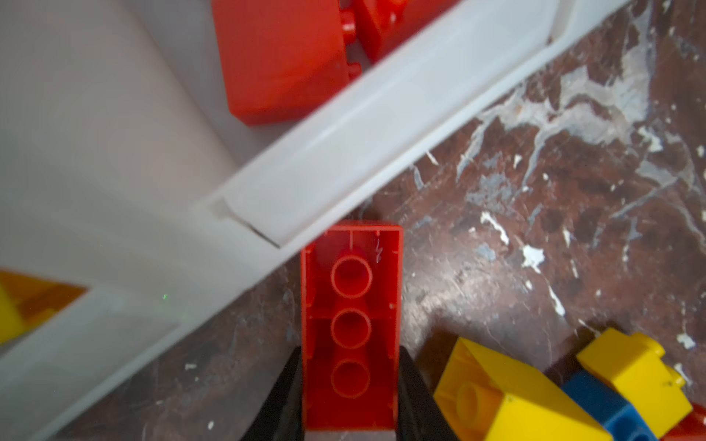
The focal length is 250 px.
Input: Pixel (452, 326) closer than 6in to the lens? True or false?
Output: true
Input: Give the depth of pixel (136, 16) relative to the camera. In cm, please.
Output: 8.7cm
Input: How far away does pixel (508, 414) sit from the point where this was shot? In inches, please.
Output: 3.0in
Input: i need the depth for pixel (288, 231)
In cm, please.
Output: 6.3cm
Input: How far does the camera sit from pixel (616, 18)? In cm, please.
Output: 9.7cm
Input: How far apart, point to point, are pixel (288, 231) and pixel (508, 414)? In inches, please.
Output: 3.3in
